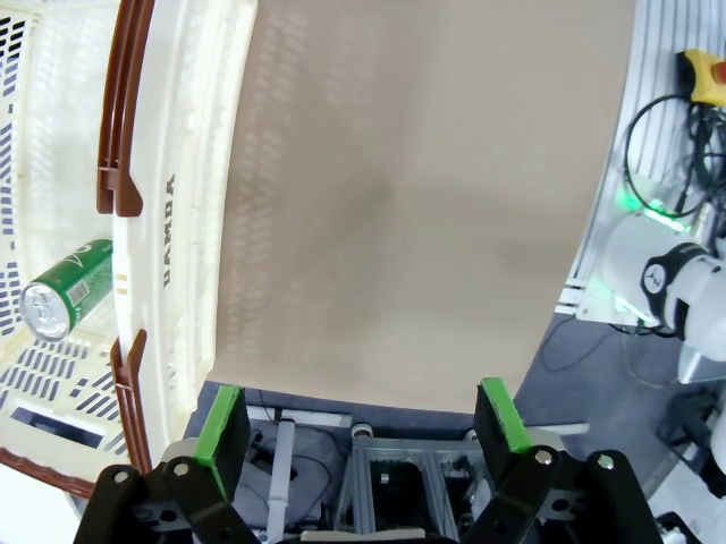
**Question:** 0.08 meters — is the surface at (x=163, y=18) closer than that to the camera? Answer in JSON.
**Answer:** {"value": false}

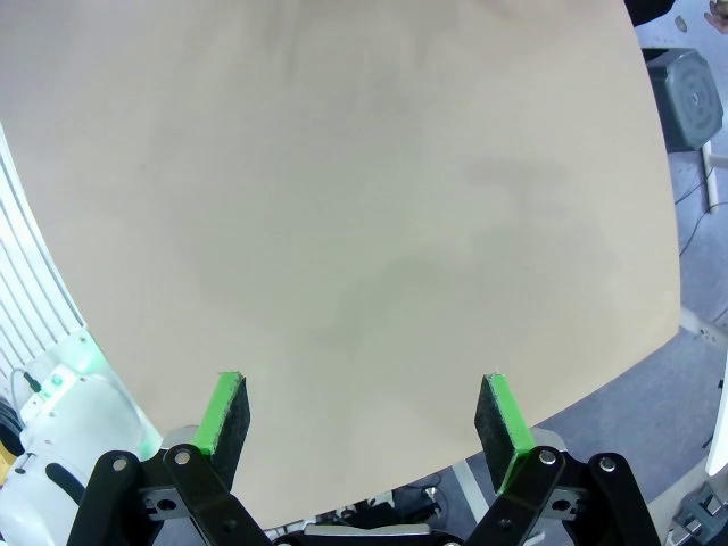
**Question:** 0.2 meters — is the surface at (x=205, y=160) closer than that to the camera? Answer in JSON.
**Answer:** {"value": false}

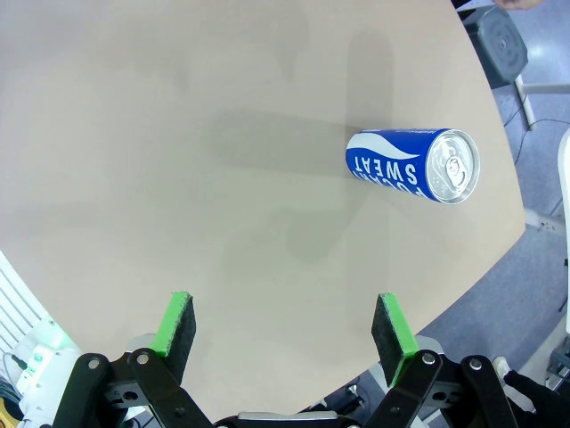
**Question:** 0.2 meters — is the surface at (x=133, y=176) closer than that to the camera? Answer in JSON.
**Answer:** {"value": false}

